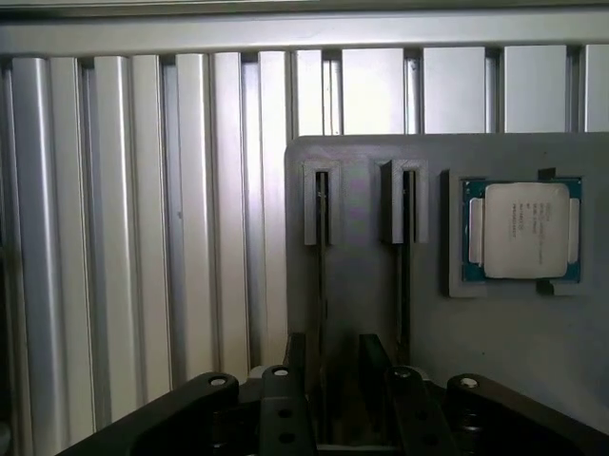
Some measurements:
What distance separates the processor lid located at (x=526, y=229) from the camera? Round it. 16 centimetres
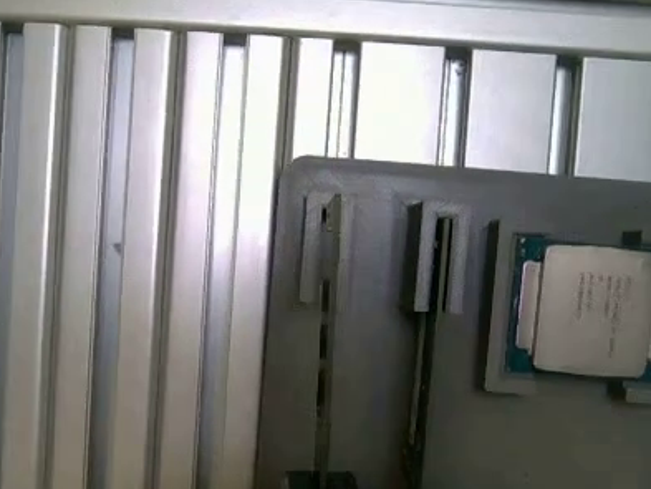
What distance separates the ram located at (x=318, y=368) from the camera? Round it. 22 centimetres
